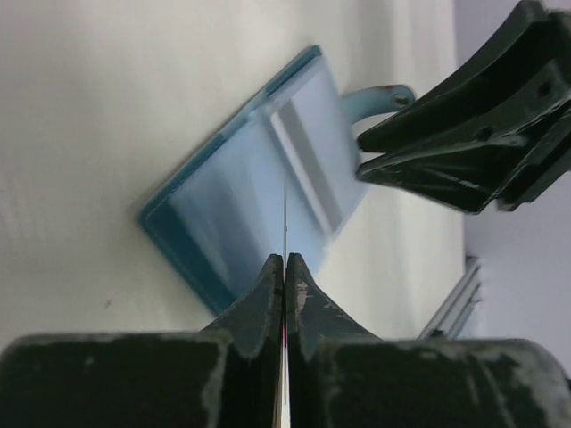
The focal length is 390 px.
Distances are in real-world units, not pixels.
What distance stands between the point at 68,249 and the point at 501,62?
224mm

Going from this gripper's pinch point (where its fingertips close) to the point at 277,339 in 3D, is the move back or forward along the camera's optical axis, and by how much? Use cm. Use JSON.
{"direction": "back", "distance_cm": 7.2}

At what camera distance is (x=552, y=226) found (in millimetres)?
529

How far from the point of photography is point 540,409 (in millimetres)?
29

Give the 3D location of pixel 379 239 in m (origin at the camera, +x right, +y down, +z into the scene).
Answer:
(0.078, 0.021, 0.320)

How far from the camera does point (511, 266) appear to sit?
57.7 centimetres

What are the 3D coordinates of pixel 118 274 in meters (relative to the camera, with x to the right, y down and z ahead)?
(-0.063, 0.023, 0.146)

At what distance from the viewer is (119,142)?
14.4cm

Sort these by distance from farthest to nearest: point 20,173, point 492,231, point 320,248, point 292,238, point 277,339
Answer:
1. point 492,231
2. point 320,248
3. point 292,238
4. point 20,173
5. point 277,339

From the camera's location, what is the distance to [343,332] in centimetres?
7.7

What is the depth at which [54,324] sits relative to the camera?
0.423 ft

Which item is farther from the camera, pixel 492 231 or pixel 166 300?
pixel 492 231

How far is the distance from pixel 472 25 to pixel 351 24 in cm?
34.6

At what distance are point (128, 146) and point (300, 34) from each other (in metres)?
0.13

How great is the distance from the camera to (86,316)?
0.450ft

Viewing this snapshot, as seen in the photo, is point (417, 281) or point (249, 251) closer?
point (249, 251)

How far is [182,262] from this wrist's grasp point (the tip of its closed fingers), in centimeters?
4.5

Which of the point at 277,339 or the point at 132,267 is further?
the point at 132,267

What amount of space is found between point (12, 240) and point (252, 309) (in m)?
0.08

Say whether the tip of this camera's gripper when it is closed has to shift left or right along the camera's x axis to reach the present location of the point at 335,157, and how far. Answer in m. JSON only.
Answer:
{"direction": "right", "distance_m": 0.029}

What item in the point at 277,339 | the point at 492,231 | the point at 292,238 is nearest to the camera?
the point at 277,339

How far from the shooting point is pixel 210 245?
168 millimetres

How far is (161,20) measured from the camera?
157 millimetres

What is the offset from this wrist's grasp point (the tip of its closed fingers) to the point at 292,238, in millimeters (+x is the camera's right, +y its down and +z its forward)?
(4, -6, 61)

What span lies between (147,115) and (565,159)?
0.658ft

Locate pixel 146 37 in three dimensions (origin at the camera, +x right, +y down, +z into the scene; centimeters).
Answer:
(-5.5, -7.0, 15.2)

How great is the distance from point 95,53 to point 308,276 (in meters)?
0.11
